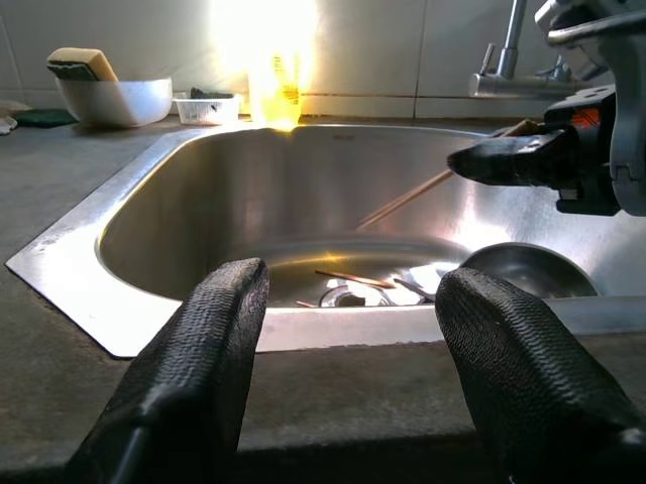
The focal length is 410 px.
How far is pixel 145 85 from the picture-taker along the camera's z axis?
0.49 m

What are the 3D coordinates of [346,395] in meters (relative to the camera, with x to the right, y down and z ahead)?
(0.006, 0.046, 0.124)

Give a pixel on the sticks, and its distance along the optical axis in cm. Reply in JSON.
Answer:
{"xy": [404, 200], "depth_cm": 61.4}

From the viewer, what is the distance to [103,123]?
49.7 cm

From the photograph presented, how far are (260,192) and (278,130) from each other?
0.285 feet

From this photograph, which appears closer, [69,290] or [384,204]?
[69,290]

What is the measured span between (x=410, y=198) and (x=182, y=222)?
334 millimetres

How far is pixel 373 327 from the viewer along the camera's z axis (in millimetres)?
155

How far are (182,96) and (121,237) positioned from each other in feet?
1.25

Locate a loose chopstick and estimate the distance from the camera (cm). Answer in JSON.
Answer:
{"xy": [345, 277], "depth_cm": 59.8}

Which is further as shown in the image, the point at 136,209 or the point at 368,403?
the point at 136,209

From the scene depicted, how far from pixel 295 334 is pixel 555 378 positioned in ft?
0.33

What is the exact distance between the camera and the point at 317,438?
4.34 inches

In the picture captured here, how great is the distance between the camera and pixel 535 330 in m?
0.07

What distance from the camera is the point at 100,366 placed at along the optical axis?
133 millimetres

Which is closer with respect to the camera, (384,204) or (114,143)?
(114,143)

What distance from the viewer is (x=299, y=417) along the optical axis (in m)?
0.12

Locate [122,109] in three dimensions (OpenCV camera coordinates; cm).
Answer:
(-24.2, -15.8, 48.7)

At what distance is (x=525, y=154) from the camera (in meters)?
0.20
